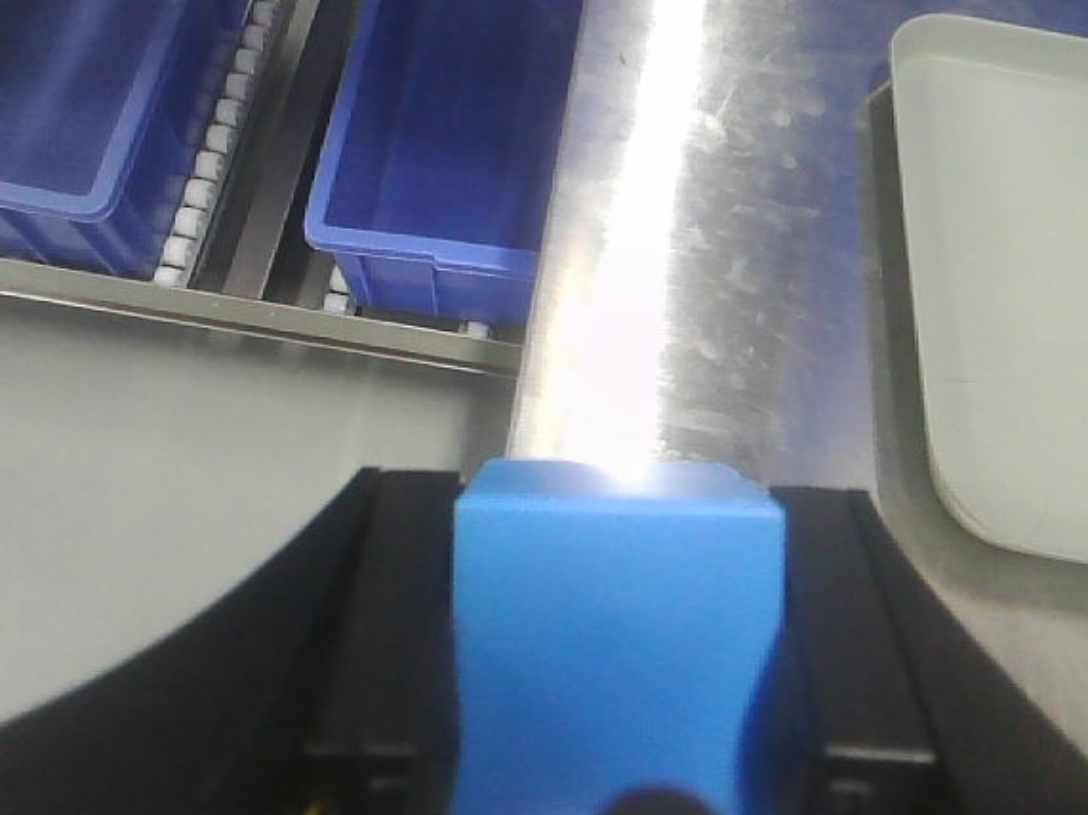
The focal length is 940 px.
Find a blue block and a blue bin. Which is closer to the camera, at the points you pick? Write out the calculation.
Blue block: at (620, 606), depth: about 9.3 cm
Blue bin: at (429, 197), depth: about 100.0 cm
Depths: 9.3 < 100.0
Closer to the camera: blue block
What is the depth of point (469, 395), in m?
1.160
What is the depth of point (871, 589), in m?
0.098
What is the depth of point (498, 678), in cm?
9.3
